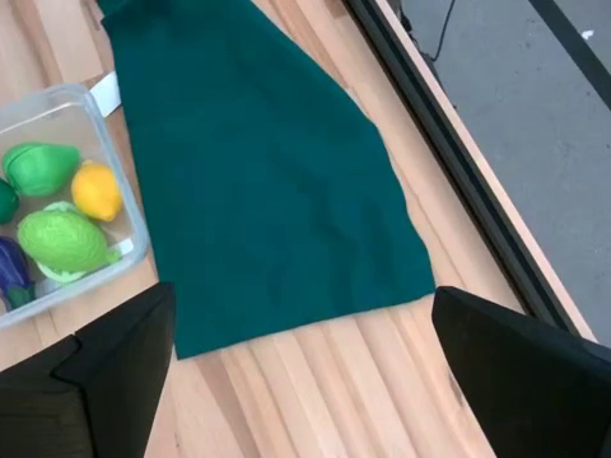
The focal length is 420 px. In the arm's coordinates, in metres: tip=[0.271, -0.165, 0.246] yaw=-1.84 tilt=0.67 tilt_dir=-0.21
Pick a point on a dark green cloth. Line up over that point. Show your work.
Dark green cloth: at (266, 191)
Going straight down, the gripper lands at: (288, 343)
Offset right in the picture ~ -0.018 m
Offset up in the picture ~ 0.133 m
Picture right, in the arm's axes = (cos(yaw), sin(yaw)) = (cos(-1.84), sin(-1.84)) = (-0.266, -0.964)
Picture up, in the arm's axes = (-sin(yaw), cos(yaw)) = (0.964, -0.266)
Move = offset right * picture right + offset up * picture up = -0.018 * (-0.266, -0.964) + 0.133 * (0.964, -0.266) = (0.133, -0.018) m
Goal = tip + move = (0.271, -0.165) + (0.133, -0.018) = (0.404, -0.183) m
Distance to move = sqrt(0.133**2 + (-0.018)**2) = 0.134 m
Lined up to begin with (within 0.02 m)? 0.134 >= 0.02, so no
